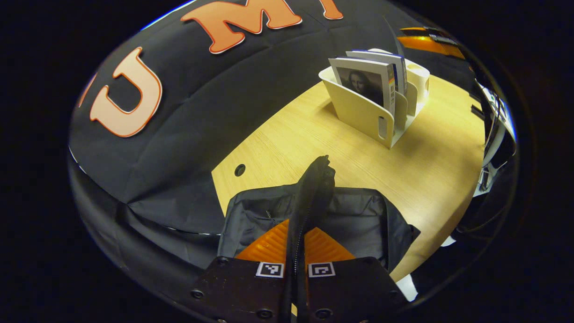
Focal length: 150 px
**Question:** Of the point at (224, 172) and the point at (327, 147), which is a longer way from the camera?
**Answer:** the point at (224, 172)

**Question:** Tell me the distance between the point at (327, 147) and the point at (250, 180). Roughly is fine.
**Answer:** 30 centimeters

**Question:** What distance separates the point at (315, 144) from the camera? Roughly is fine.
**Answer:** 48 centimeters

**Question:** Can you tell how far the point at (250, 180) is from the camera? Roughly is fine.
**Answer:** 53 centimeters

